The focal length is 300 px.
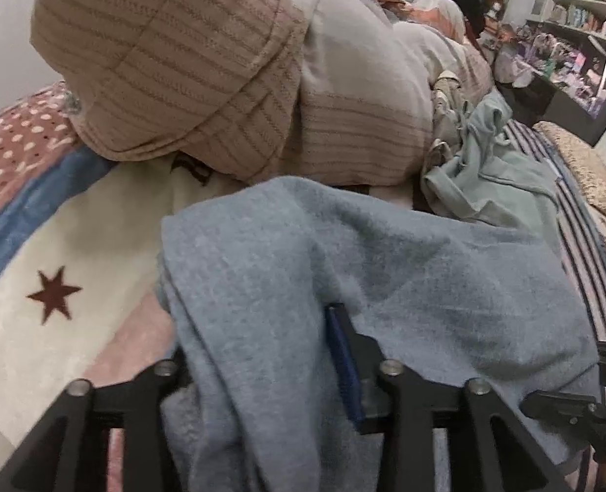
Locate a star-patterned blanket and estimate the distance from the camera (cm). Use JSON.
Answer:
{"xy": [55, 295], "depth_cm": 17.9}

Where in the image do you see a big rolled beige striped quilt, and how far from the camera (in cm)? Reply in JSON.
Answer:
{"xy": [183, 50], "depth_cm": 13.9}

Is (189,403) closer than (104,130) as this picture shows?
Yes

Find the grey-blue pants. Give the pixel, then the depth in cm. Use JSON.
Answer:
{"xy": [359, 275], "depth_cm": 13.8}

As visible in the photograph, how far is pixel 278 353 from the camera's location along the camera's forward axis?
9.3 cm

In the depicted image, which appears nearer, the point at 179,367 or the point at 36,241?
the point at 179,367

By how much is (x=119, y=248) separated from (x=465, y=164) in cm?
39.4

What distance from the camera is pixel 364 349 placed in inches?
3.72

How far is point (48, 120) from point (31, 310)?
32.9 cm

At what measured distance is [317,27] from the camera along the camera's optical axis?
0.669 ft

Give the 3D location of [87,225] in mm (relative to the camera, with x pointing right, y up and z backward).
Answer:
(-202, 17, -229)

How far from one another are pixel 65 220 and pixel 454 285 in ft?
1.052

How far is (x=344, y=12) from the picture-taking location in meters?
0.207

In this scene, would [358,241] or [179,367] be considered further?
[358,241]

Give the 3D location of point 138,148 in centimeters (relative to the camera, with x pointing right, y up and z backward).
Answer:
(-13.6, 8.0, -21.4)

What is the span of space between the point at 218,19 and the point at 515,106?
7.440 feet

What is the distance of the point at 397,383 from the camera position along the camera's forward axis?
0.076m

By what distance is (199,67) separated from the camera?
0.502 feet

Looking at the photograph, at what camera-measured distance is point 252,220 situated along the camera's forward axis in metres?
0.115

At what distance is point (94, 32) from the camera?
0.105 meters
